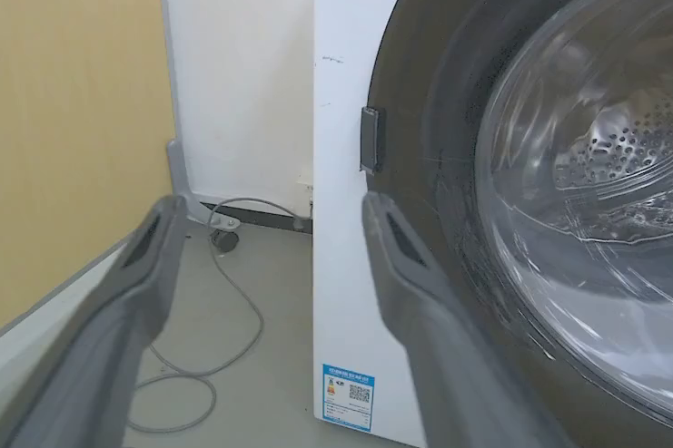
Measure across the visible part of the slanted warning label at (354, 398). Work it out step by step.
Actual span ~ 6.9 cm
Endpoints: (323, 395), (373, 401)
Span in the image = sqrt((373 - 323)**2 + (401 - 395)**2) = 50 px
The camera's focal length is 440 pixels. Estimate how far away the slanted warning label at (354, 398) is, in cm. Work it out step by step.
Depth = focal length * actual span / span in the image = 440 * 6.9 / 50 = 60.7 cm
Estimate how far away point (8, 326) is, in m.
0.761
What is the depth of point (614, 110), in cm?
39.1
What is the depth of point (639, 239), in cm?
42.5
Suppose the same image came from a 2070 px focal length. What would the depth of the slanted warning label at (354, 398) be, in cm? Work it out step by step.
Depth = focal length * actual span / span in the image = 2070 * 6.9 / 50 = 285.7 cm
